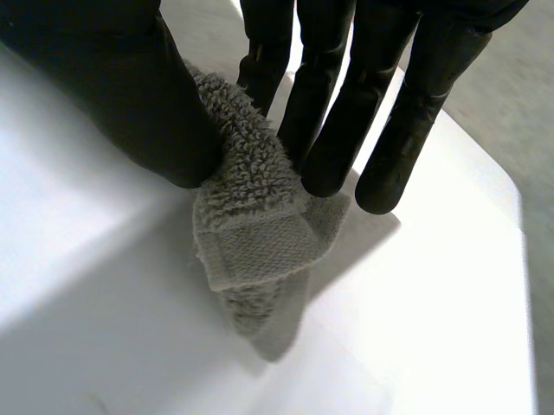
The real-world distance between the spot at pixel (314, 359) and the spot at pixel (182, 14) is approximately 315 mm.
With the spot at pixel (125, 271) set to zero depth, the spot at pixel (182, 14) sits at 152 mm.
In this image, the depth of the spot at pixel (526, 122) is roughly 556 mm.
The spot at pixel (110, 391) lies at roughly 138 mm from the camera.
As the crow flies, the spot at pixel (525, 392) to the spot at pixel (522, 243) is 236 mm.
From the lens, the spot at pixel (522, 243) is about 444 mm away.
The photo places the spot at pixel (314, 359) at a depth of 192 mm.
